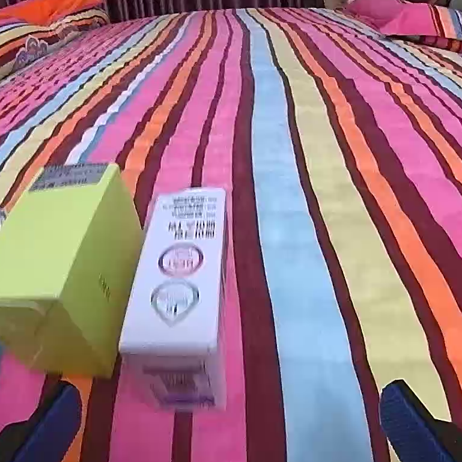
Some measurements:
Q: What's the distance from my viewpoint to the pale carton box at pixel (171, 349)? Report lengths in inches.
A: about 4.0 inches
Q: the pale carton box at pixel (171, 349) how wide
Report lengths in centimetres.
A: about 2.9 centimetres
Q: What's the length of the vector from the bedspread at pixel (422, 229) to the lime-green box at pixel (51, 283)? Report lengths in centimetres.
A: about 19.5 centimetres
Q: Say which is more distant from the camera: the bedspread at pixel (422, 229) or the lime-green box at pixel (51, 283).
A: the bedspread
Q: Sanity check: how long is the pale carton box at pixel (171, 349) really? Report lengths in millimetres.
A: about 85 millimetres
